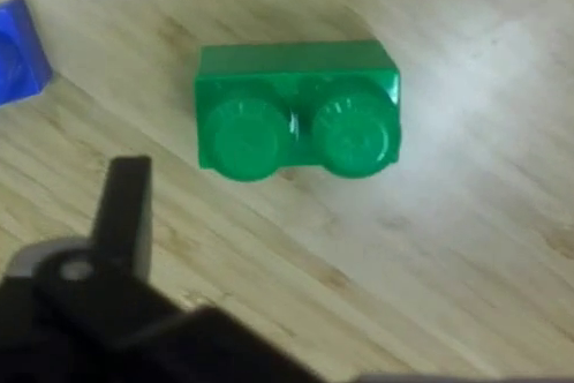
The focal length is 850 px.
Input: Could a parallel gripper set to 3 centimeters close around the thick green block? (Y/N)
Output: N
Input: What distance is the thick green block from the camera at?
Output: 25.8 centimeters
